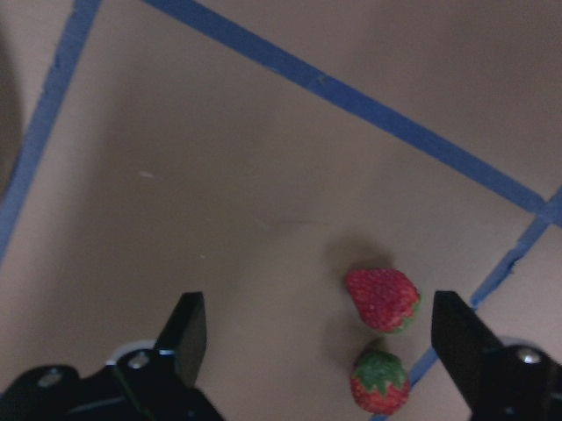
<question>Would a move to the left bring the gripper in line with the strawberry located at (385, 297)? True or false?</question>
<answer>false</answer>
